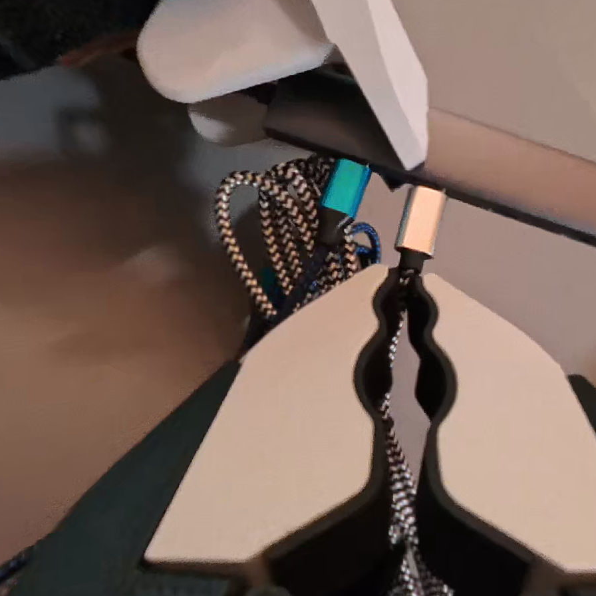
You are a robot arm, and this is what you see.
**Where along the depth axis is the spot at pixel x=70, y=528, counting from the camera? No need to be exact.**
3 in.

**Find the depth of the spot at pixel x=170, y=265. No need to be exact.**
8 in.

**Tell me the distance between the spot at pixel x=291, y=124 and the spot at pixel x=60, y=231. No need to be exact.**
4 in.

**What's the z-distance of the spot at pixel x=60, y=231 from the camera? No need to be exact.**
8 in.

**In terms of distance from the camera, does the spot at pixel x=428, y=504 exceed the spot at pixel x=17, y=329? Write 1 for yes and 0 for no.**
0

